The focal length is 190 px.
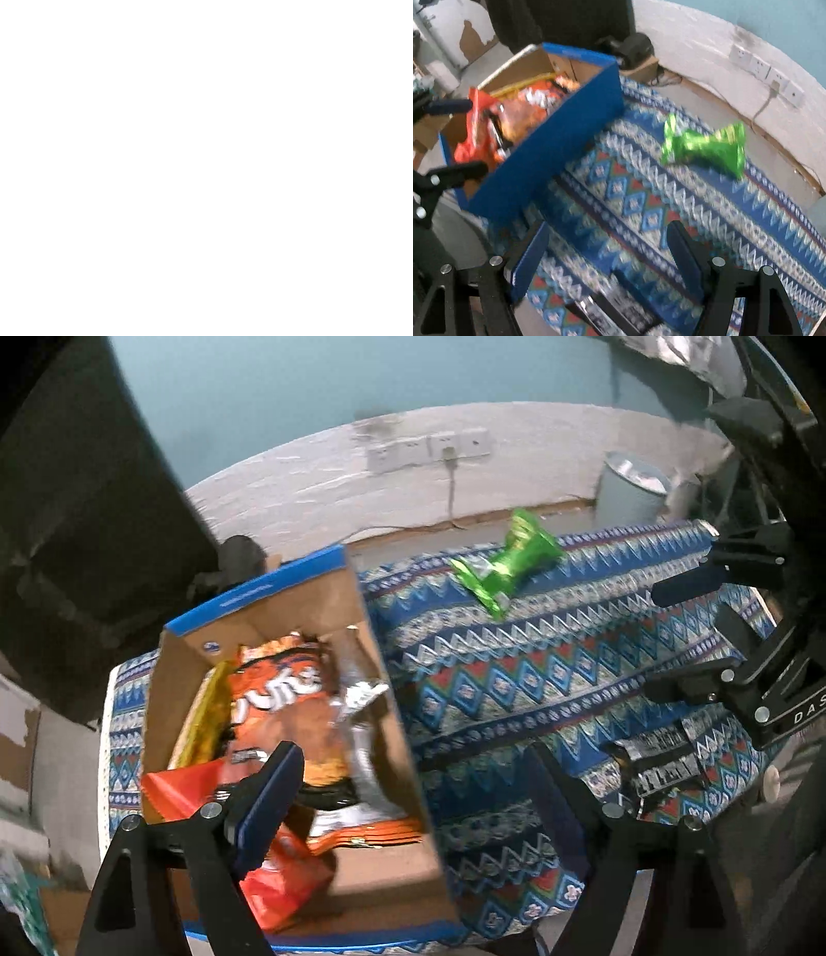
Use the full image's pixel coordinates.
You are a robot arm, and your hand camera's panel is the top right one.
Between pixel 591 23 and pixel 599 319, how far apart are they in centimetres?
92.2

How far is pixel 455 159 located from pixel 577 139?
9.06 inches

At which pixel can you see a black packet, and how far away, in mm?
(612, 313), 180 mm

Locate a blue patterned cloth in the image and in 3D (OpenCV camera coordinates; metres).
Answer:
(708, 221), at (0.134, 0.079, 0.256)

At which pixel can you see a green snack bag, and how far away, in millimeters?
(705, 144), 236 millimeters

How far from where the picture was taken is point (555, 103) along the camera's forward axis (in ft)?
0.911

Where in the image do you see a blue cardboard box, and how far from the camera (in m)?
[560,129], 0.252 m

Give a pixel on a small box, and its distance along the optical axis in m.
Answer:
(644, 71), 0.829 m

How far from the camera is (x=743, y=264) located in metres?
0.221

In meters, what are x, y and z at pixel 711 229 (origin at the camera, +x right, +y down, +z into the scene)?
(0.141, 0.092, 0.251)

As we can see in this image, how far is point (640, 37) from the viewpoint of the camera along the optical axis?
2.505 feet

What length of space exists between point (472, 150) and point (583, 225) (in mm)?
228

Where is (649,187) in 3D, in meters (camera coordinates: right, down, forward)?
(0.045, 0.029, 0.279)

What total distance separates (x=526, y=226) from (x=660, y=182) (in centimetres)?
21.7

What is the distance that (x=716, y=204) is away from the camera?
0.262 metres

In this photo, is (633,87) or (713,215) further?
(633,87)

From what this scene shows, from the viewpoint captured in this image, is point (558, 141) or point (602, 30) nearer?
point (558, 141)

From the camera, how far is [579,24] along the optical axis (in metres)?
0.599

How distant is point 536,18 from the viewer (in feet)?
1.520

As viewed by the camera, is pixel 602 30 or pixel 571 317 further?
pixel 602 30

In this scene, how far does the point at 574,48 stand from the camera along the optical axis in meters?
0.677

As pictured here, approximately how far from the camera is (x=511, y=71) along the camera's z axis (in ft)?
1.066
